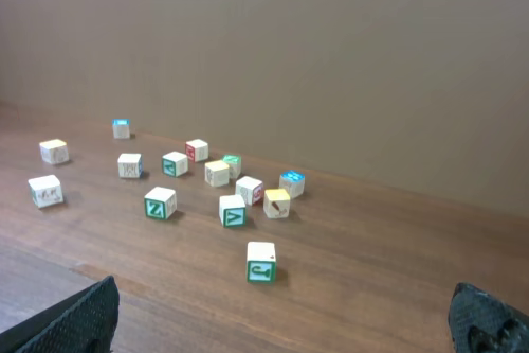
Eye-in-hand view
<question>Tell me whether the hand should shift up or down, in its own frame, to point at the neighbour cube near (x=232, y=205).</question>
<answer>down</answer>
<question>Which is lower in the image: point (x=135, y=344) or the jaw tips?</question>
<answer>point (x=135, y=344)</answer>
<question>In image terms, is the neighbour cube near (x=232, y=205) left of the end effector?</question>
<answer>yes</answer>
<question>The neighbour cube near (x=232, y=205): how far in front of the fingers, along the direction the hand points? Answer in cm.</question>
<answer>31.4</answer>
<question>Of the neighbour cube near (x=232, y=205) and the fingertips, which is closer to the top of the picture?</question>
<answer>the neighbour cube near (x=232, y=205)</answer>
